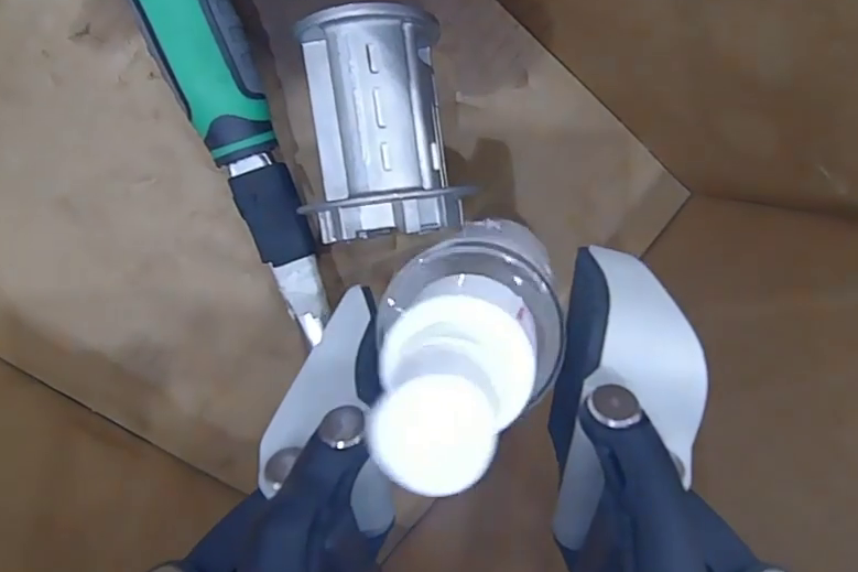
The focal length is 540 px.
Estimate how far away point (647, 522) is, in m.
0.07
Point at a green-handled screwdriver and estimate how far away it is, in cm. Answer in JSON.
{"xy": [193, 14], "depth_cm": 15.6}
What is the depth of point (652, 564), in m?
0.07
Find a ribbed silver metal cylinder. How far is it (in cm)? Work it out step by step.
Pixel: (373, 114)
Endpoints: (363, 3), (389, 233)
Size in the image = sqrt((389 - 363)^2 + (233 - 3)^2) = 231 px
Actual size ≈ 6.5 cm
Depth = focal length * actual size / size in the image = 540 * 6.5 / 231 = 15.2 cm
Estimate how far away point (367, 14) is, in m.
0.14
